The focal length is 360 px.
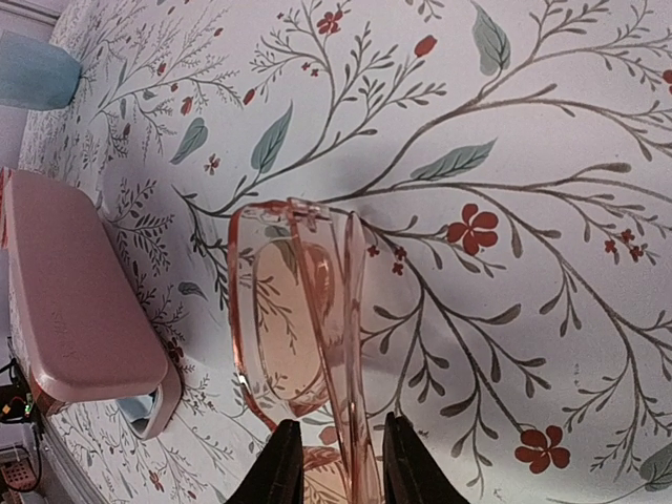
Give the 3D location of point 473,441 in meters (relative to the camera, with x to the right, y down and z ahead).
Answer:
(0.045, 0.063, 0.101)

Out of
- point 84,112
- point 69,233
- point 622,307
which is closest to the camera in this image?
point 622,307

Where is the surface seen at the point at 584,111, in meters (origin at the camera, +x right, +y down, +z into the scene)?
(0.076, -0.042, 0.086)

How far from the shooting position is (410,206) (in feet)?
0.379

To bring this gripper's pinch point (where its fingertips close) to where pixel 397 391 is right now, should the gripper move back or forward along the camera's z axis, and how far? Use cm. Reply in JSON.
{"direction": "forward", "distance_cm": 2.2}

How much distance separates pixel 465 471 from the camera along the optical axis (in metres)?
0.101

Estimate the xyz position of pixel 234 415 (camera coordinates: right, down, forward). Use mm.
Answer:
(-50, 80, 155)

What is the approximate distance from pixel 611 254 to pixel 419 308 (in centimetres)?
6.3

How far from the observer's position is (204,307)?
0.544 feet

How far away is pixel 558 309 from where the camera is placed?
0.298 feet

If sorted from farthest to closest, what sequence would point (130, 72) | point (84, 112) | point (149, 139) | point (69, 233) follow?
1. point (84, 112)
2. point (130, 72)
3. point (149, 139)
4. point (69, 233)

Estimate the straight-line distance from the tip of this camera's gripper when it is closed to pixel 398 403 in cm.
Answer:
2.9

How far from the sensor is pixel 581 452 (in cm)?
8.3

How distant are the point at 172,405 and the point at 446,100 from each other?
20.0cm

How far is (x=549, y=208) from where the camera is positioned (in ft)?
0.305

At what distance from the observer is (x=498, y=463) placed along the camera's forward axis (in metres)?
0.096

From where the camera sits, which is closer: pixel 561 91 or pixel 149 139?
pixel 561 91

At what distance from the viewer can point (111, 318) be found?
148mm

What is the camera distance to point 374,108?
0.123 metres

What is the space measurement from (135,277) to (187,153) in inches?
3.44

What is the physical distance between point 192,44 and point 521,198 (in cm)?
20.2

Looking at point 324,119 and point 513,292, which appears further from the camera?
point 324,119

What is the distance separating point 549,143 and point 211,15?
0.199m

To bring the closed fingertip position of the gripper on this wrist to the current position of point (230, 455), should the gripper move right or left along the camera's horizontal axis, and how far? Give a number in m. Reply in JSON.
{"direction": "left", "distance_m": 0.056}

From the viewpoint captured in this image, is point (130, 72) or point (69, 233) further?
point (130, 72)

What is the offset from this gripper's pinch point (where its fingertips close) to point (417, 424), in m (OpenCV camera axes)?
(0.026, 0.008, 0.018)

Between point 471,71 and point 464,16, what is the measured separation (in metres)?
0.025
